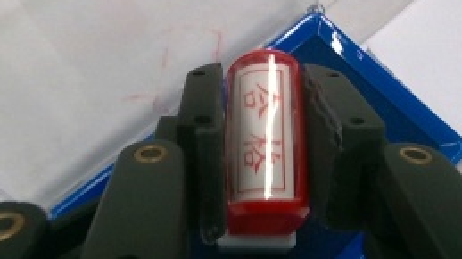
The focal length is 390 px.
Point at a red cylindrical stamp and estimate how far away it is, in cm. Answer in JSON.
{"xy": [264, 147], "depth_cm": 10.1}
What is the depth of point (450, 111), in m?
0.17
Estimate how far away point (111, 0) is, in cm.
18.0
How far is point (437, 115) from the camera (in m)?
0.16
